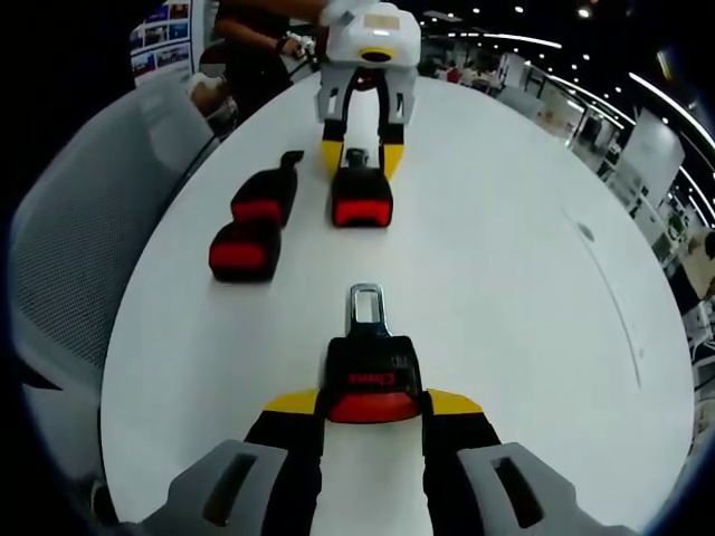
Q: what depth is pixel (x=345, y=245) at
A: 19.7 centimeters
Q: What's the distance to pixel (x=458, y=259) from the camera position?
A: 19.8 centimeters
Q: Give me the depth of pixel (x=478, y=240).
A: 21.4 centimeters
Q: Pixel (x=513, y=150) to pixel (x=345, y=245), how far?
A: 48.5 centimeters
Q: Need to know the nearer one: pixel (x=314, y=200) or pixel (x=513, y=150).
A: pixel (x=314, y=200)
